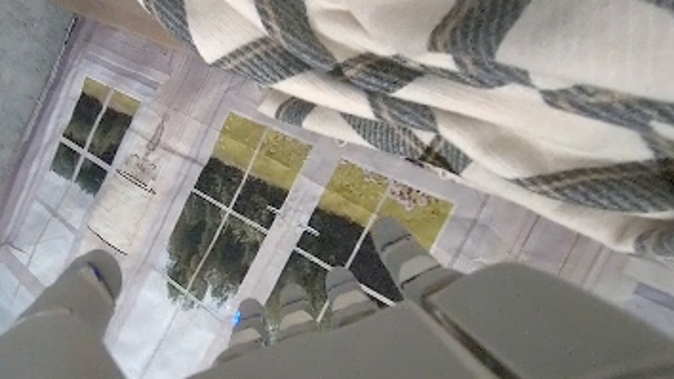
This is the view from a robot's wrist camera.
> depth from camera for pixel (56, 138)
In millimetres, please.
764 millimetres.
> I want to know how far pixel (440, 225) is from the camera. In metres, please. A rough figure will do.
The depth is 0.53 metres.
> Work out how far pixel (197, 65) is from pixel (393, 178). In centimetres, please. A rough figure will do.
I get 38 centimetres.
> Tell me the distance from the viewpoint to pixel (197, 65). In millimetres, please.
It's 697 millimetres away.
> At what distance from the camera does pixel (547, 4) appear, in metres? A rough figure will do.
I'd say 0.23 metres.
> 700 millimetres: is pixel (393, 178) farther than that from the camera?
no
